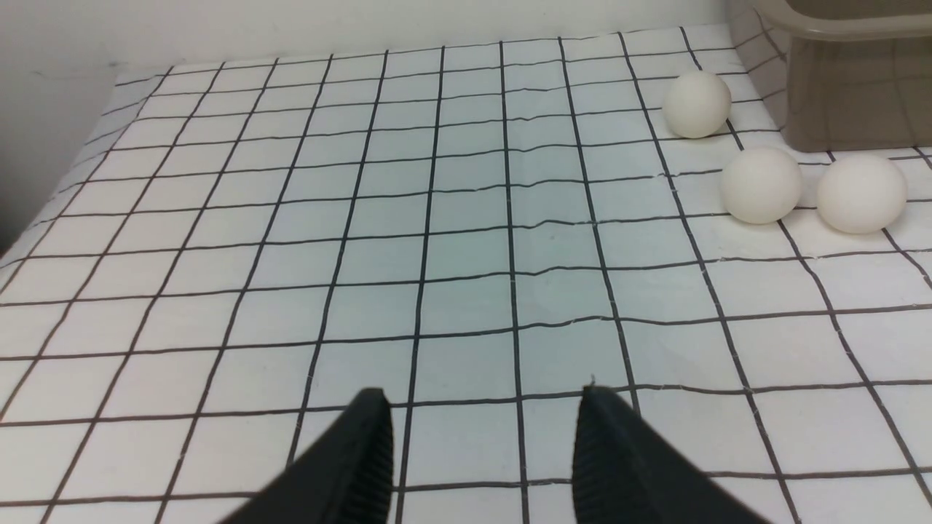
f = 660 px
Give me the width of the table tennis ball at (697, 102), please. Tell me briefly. 3.8 cm, roughly.
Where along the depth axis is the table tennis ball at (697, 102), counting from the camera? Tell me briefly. Roughly 39.1 cm from the viewpoint.
